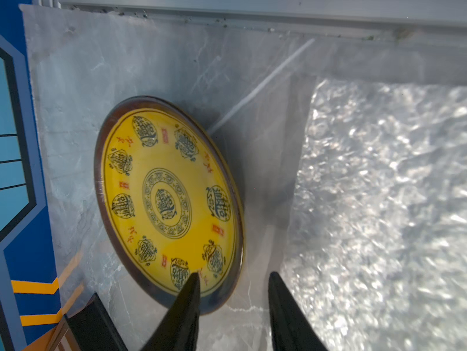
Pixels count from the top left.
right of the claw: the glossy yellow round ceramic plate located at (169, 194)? No
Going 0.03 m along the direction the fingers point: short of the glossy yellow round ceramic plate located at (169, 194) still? Yes
